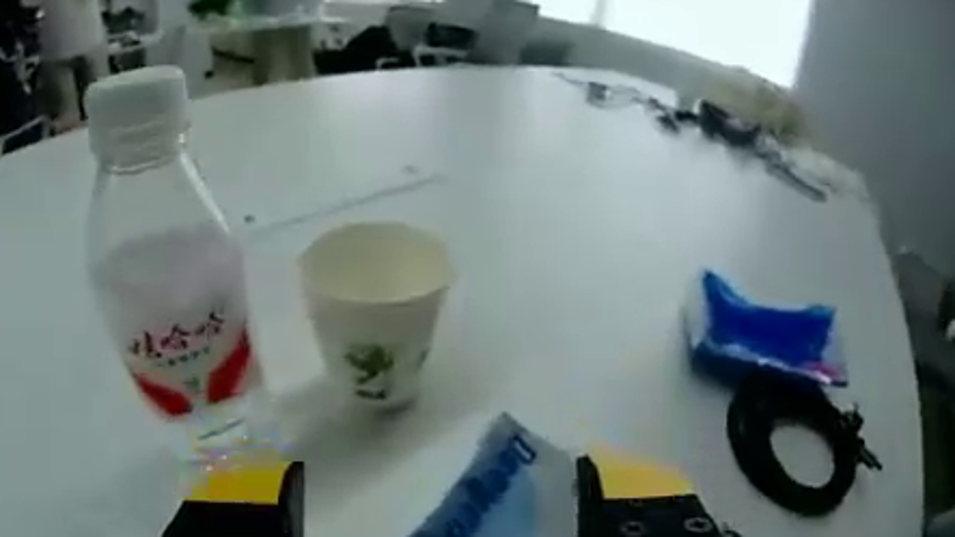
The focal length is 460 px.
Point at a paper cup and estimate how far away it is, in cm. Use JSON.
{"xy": [378, 309], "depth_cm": 18.5}
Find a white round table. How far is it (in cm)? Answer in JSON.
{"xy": [555, 158], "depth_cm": 60.2}
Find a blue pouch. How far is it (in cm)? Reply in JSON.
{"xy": [764, 331], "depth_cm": 26.2}
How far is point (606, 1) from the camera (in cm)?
212.3
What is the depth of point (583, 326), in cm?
30.7
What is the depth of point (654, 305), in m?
0.335
